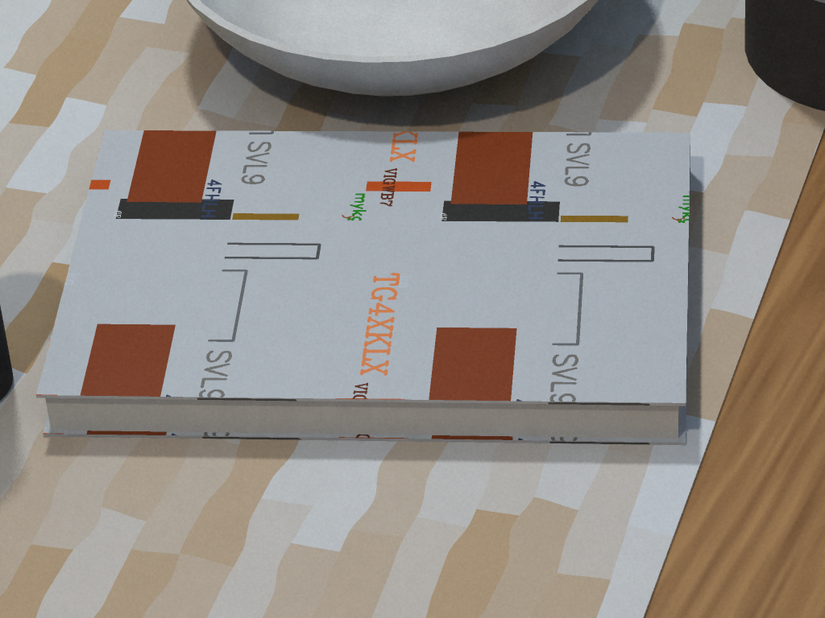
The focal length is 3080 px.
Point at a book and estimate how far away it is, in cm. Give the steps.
Location: (378, 288)
Edges: (65, 280), (687, 289)
Size in the image = √((687 - 65)² + (289 - 280)²) = 622 px
Real size ≈ 17.7 cm
Depth = focal length × real size / size in the image = 3080 × 17.7 / 622 = 87.6 cm
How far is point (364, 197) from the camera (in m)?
0.903
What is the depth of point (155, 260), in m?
0.886
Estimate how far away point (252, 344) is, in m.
0.855
